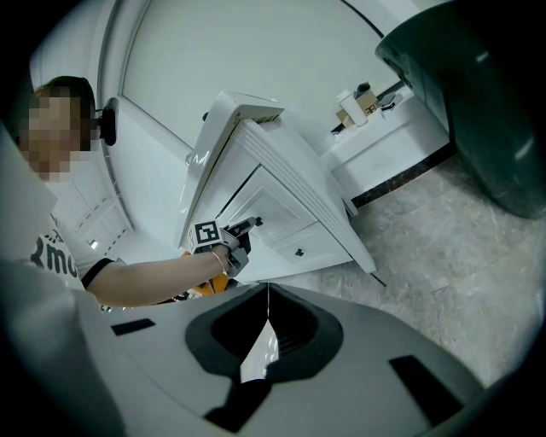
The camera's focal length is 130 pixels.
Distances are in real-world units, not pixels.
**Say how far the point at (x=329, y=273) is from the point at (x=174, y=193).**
61.5 in

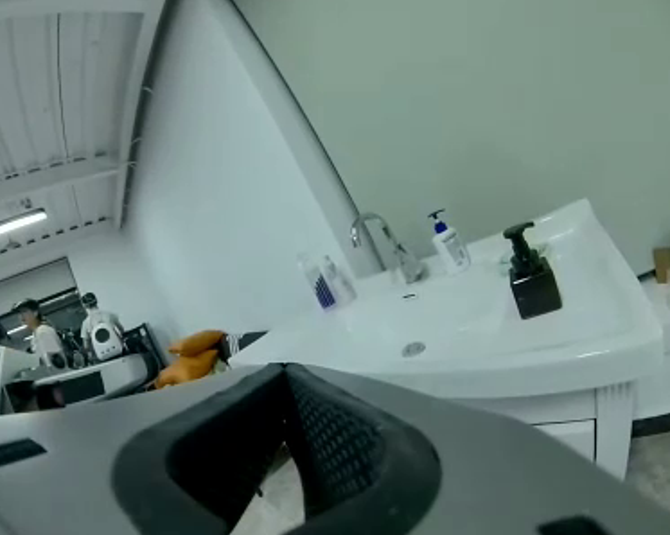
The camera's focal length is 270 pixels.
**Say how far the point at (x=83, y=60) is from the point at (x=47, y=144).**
38.9 in

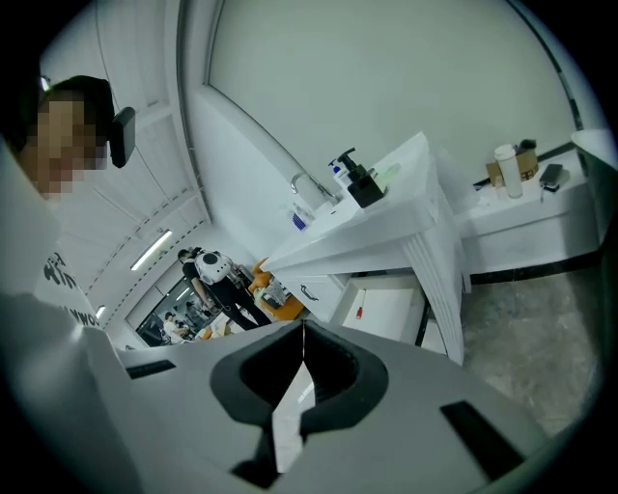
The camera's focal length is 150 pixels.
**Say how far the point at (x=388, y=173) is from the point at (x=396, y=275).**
12.4 in

